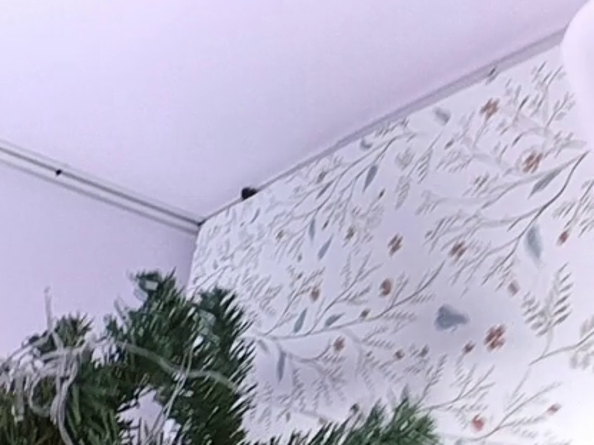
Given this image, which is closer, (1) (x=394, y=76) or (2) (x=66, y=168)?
(1) (x=394, y=76)

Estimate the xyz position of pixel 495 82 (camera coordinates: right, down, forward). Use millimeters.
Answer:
(171, -124, 389)

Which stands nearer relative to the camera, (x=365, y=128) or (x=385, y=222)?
(x=385, y=222)

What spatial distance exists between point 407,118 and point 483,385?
0.279m

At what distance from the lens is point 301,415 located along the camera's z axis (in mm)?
458

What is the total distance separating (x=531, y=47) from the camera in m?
0.370

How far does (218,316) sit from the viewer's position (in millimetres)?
289

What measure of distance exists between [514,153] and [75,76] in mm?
507

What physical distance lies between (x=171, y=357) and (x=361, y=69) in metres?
0.344

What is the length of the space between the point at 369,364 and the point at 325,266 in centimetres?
13.1

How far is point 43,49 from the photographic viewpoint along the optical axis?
0.506 m

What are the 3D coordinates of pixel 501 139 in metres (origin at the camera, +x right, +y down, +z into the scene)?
(0.162, -0.068, 0.363)

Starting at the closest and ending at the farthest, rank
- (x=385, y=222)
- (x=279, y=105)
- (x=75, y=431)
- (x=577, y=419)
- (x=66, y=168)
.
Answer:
(x=75, y=431)
(x=577, y=419)
(x=385, y=222)
(x=279, y=105)
(x=66, y=168)

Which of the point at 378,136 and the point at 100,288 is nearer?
the point at 378,136

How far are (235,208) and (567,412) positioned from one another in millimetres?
597

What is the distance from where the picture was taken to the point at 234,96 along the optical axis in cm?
55.4

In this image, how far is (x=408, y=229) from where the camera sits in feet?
1.382

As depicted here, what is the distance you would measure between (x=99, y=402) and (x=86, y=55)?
16.96 inches

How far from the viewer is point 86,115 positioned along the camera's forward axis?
63.5 cm

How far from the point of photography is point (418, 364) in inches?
14.16

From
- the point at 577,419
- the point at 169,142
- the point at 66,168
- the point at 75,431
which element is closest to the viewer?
the point at 75,431

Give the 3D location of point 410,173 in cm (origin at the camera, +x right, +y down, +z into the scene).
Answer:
(10.5, -4.6, 44.4)

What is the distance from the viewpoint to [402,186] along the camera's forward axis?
448mm
